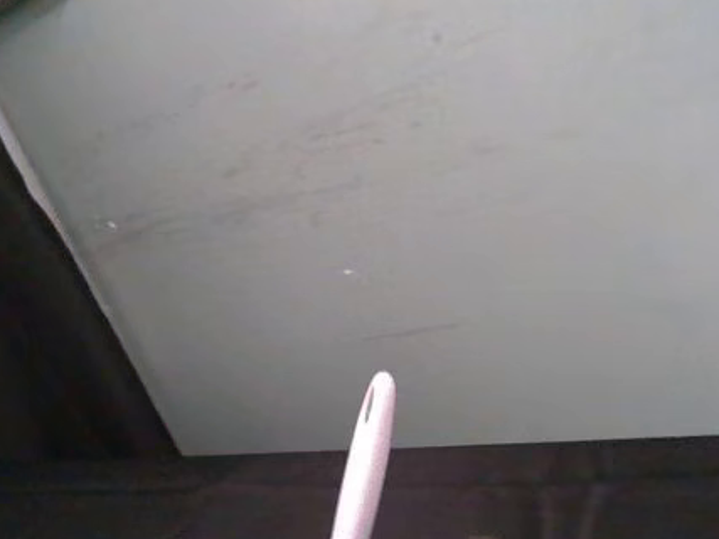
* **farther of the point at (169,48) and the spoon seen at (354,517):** point at (169,48)
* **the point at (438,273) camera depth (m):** 0.745
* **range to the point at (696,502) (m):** 0.347
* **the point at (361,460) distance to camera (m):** 0.184
